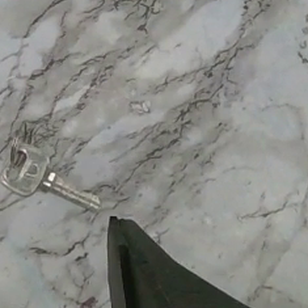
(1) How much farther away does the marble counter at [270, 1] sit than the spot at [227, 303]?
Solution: I'd say 0.215 m.
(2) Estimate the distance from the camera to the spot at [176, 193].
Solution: That's 0.275 m.
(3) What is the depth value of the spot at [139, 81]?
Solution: 0.275 m.
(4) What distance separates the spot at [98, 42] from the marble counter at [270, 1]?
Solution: approx 0.102 m
